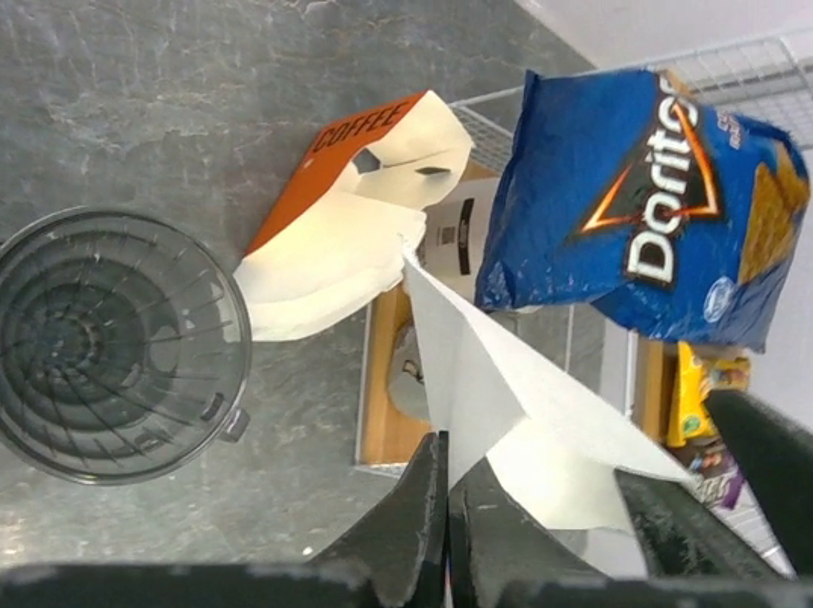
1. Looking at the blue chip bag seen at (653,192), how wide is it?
21cm.
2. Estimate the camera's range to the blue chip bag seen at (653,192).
39cm.
